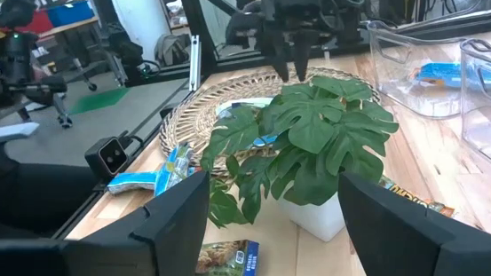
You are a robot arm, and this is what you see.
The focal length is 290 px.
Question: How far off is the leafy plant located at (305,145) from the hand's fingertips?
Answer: 0.078 meters.

